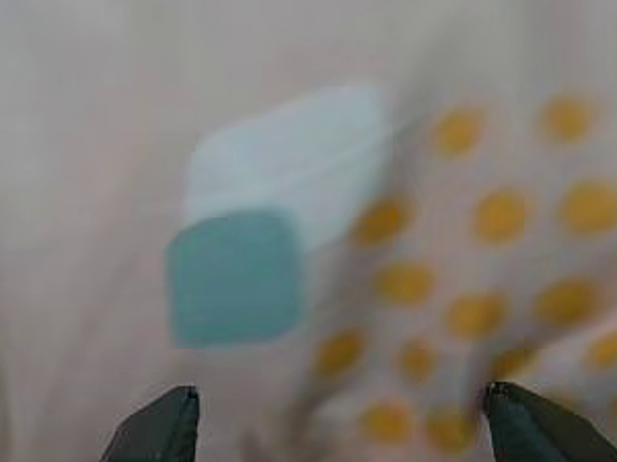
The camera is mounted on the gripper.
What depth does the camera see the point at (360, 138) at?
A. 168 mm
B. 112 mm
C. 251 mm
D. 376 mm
B. 112 mm
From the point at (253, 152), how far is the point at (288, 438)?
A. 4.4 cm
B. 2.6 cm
A. 4.4 cm
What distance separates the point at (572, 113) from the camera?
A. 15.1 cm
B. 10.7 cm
B. 10.7 cm
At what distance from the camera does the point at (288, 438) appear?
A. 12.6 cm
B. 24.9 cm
A. 12.6 cm
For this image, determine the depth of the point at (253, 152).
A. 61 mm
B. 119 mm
B. 119 mm
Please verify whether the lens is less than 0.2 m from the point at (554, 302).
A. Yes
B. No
A. Yes
